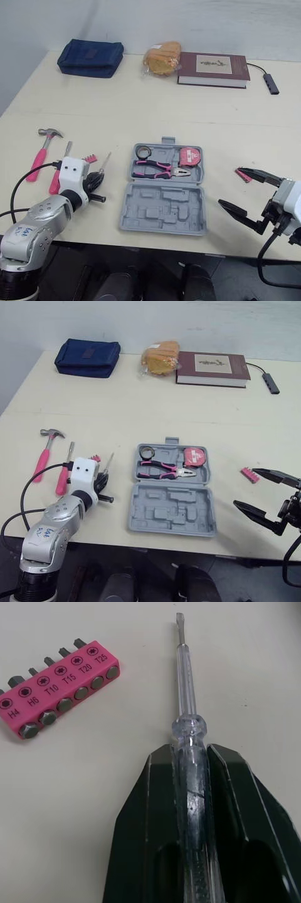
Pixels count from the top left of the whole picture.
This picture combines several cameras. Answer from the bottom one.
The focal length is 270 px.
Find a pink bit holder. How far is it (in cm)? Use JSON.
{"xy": [55, 687], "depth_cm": 11.7}
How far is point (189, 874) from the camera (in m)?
0.071
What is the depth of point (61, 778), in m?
0.108
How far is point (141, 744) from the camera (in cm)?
11.6
